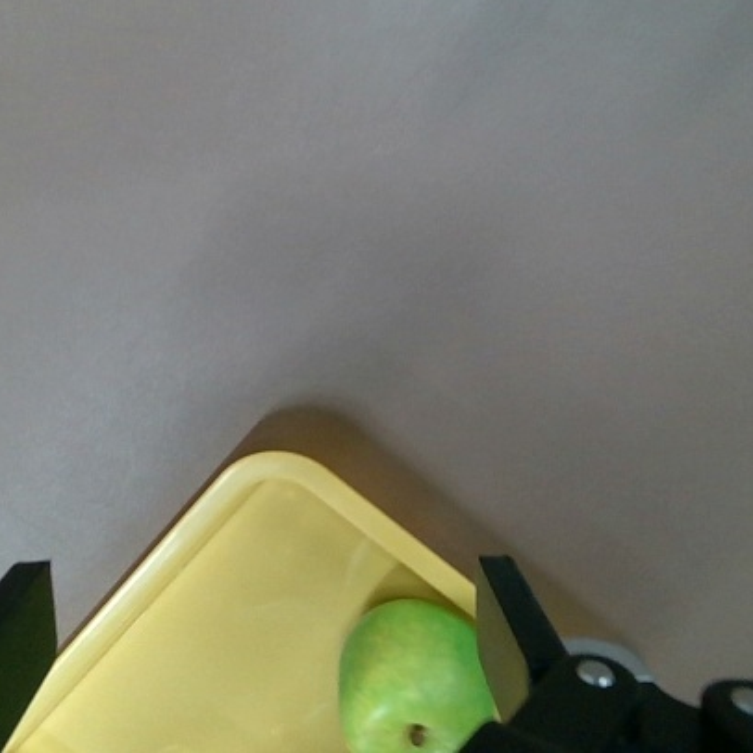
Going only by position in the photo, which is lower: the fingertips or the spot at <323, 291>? The fingertips
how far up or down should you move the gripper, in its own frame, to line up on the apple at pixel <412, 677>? Down 12.8 centimeters
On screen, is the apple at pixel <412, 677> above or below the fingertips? Below
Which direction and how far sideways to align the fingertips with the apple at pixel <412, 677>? Right 5.8 centimeters
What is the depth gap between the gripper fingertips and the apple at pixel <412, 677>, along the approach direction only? 15.0 centimeters
